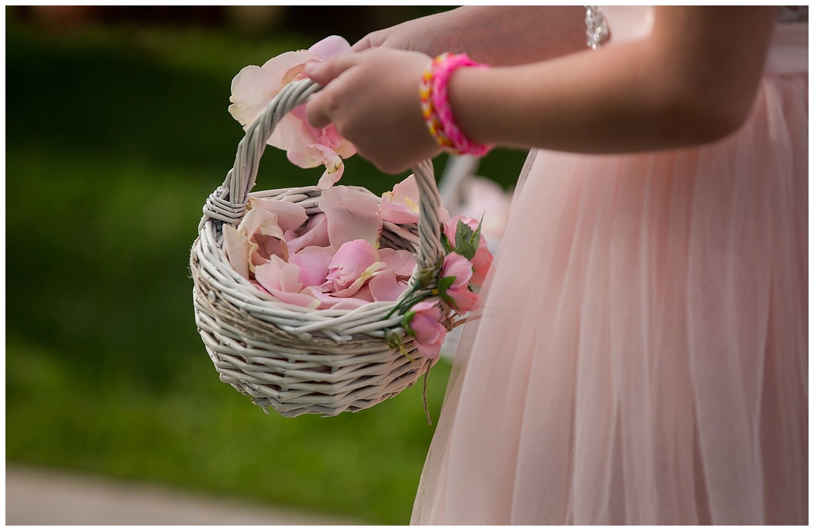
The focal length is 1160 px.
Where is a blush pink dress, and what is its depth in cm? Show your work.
Position in the image: (644, 332)
Endpoints: (526, 524), (807, 24)
Size in the image = √((807 - 526)² + (524 - 24)²) = 574 px
Actual size ≈ 31.6 cm
Distance from the camera = focal length · actual size / size in the image = 1160 · 31.6 / 574 = 63.9 cm
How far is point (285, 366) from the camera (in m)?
0.702
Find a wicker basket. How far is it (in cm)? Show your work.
Position in the image: (297, 333)
Endpoints: (246, 131), (341, 411)
Size in the image = √((341 - 246)² + (411 - 131)²) = 296 px
Actual size ≈ 18.1 cm
Distance from the camera = focal length · actual size / size in the image = 1160 · 18.1 / 296 = 70.9 cm
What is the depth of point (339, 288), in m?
0.770
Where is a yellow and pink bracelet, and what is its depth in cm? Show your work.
Position in the image: (443, 107)
Endpoints: (437, 57), (456, 154)
Size in the image = √((456 - 437)² + (154 - 57)²) = 99 px
Actual size ≈ 5.4 cm
Distance from the camera = focal length · actual size / size in the image = 1160 · 5.4 / 99 = 63.3 cm
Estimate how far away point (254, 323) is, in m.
0.697
